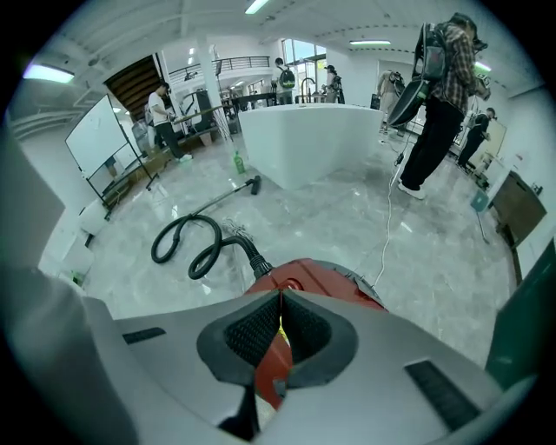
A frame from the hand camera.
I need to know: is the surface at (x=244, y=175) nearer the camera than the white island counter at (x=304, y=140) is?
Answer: nope
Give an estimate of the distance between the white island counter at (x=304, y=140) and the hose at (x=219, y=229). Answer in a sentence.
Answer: Measured point to point, the white island counter at (x=304, y=140) and the hose at (x=219, y=229) are 82.6 cm apart.
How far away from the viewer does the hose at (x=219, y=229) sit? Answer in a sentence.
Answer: Measured from the camera, the hose at (x=219, y=229) is 78.8 cm away.
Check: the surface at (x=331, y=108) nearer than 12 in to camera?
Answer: nope
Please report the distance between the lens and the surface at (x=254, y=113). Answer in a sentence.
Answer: The z-distance from the camera to the surface at (x=254, y=113) is 82.4 cm.
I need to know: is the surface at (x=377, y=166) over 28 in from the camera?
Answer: yep
